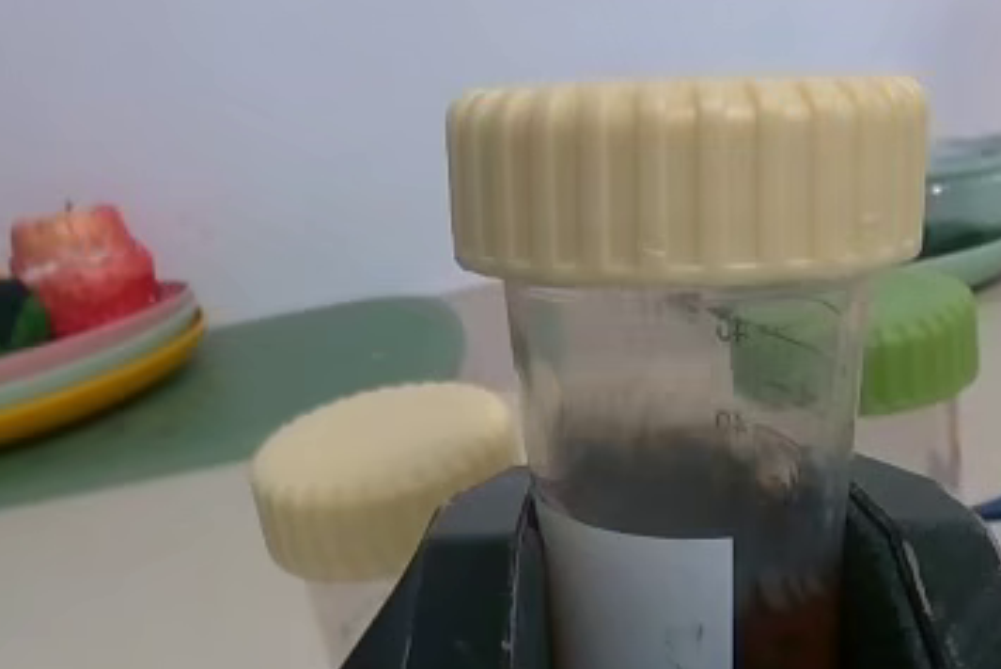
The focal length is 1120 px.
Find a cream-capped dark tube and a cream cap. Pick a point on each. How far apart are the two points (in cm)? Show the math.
Cream-capped dark tube: at (666, 224), depth ≈ 6.8 cm
Cream cap: at (709, 182), depth ≈ 6.7 cm
Offset in the image plane ≈ 0.3 cm
Depth offset = 6.8 - 6.7 = 0.1 cm
Distance = √(offset in the image plane² + depth offset²) = √(0.3² + 0.1²) = 0.3 cm
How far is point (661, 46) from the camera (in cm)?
61.1
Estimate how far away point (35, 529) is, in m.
0.426
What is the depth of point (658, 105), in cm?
6.7
